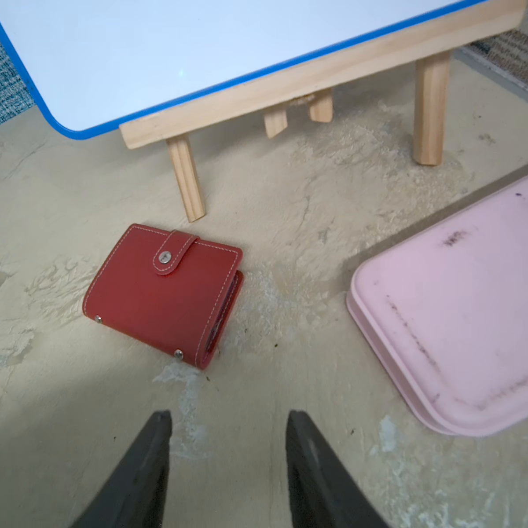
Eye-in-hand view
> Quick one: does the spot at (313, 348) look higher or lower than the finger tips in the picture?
In the picture, the spot at (313, 348) appears higher than the finger tips.
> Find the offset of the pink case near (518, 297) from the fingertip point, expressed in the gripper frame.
5.5 inches right, 0.4 inches up and 2.3 inches forward to get there.
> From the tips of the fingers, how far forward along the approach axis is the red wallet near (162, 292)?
4.6 inches along the approach axis.
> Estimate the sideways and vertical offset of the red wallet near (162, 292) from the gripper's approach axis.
To line the gripper up with the red wallet near (162, 292) in its own frame, it should move 1.9 inches left and 1.0 inches down.
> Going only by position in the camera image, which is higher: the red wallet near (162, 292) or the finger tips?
In the camera image, the red wallet near (162, 292) appears higher than the finger tips.
